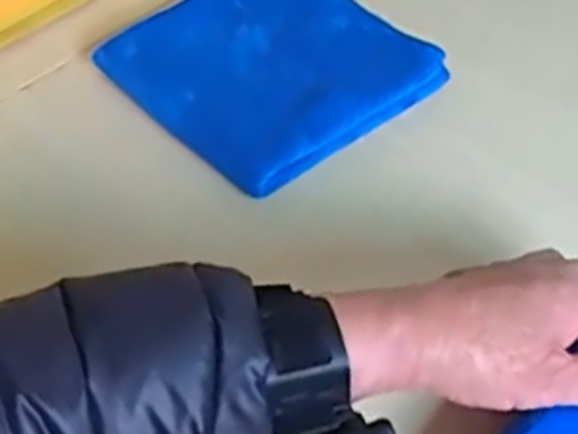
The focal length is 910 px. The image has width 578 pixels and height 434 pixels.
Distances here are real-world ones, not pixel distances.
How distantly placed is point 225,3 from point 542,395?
36.5 centimetres

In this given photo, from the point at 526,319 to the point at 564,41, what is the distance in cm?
33.4

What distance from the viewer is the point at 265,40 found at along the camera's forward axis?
0.606m

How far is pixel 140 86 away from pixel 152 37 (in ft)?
0.162

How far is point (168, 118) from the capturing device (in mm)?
550

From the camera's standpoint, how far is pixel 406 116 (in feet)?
1.945

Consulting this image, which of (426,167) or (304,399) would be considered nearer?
(304,399)

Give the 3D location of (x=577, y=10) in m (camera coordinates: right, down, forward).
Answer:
(0.208, -0.150, 0.669)

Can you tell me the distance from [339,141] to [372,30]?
0.342 ft

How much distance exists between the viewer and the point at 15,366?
31.2 centimetres

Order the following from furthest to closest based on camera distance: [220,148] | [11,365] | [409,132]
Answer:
[409,132] → [220,148] → [11,365]

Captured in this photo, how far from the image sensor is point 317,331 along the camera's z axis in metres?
0.345

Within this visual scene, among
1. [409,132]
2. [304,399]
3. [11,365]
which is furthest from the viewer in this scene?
[409,132]

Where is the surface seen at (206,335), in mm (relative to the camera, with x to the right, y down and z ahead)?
(-29, 42, 322)

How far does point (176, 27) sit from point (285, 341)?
0.317 metres

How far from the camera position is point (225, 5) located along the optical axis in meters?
0.625

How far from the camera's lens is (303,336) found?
1.127 ft

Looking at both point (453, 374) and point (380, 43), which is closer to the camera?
point (453, 374)

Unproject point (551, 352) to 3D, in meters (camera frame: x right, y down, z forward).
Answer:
(0.104, 0.054, 0.368)

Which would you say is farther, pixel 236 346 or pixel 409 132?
pixel 409 132

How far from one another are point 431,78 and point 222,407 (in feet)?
1.058

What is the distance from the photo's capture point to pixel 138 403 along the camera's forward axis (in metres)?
0.309

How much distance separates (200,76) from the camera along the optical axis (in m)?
0.566
